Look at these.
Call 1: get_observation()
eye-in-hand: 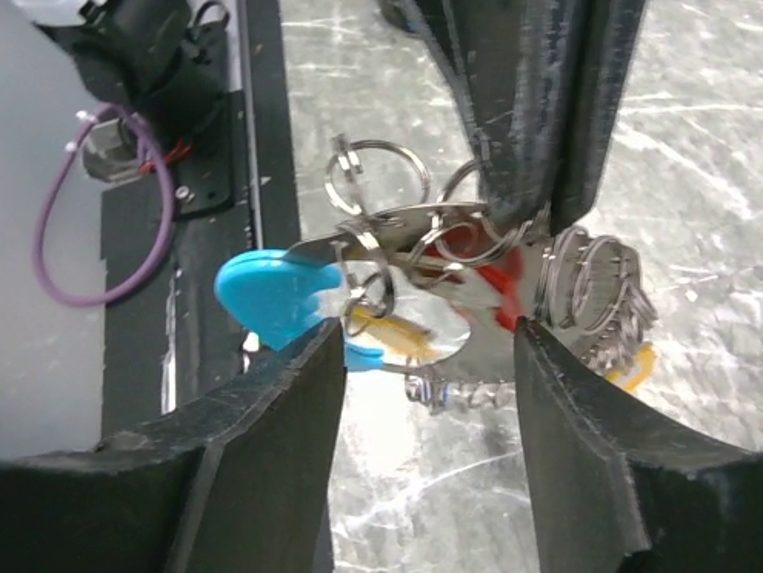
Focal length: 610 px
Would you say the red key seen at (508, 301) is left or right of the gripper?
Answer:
Right.
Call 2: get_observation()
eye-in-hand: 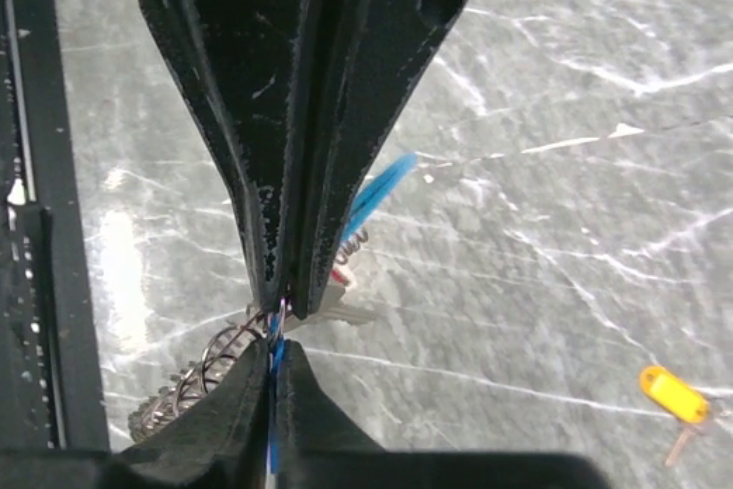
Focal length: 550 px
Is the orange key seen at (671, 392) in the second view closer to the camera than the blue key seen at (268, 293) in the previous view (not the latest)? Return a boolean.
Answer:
False
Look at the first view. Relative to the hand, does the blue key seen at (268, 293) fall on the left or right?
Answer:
Left.
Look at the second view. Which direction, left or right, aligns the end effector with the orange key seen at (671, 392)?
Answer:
Right.
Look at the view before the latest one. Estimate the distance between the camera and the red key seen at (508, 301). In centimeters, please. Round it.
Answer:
14 cm.
